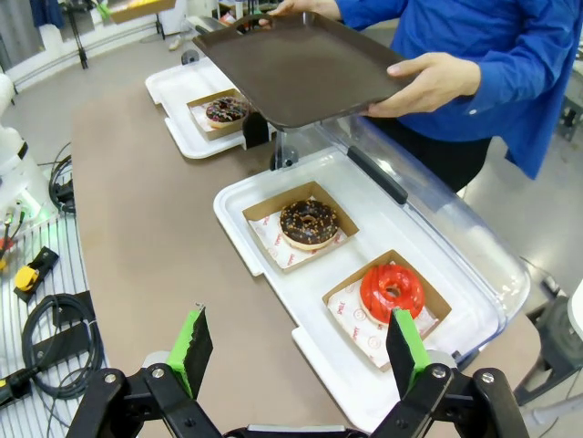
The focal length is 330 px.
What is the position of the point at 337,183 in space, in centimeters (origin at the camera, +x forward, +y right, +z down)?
(60.7, 8.5, -7.8)

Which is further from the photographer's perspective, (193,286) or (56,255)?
(56,255)

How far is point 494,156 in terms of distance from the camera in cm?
211.1

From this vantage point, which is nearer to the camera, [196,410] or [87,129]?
[196,410]

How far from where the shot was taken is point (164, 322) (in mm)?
444

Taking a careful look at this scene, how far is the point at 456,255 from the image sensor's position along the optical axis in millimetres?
505

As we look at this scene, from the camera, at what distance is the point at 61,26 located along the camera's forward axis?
2.474 meters

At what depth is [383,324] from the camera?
0.440 m

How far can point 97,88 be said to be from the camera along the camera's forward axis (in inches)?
102.04

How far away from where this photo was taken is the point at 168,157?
0.660 metres

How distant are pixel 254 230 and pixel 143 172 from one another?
0.981 ft

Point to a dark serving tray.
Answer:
[305, 68]

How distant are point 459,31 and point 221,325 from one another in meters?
0.632

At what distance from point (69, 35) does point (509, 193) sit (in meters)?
4.625

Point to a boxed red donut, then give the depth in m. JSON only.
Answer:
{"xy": [393, 290], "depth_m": 0.445}

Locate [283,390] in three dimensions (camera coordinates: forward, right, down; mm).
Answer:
(391, -11, 213)

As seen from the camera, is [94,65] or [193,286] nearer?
[193,286]

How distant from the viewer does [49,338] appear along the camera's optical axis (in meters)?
0.531

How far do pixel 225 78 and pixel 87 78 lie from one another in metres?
2.987
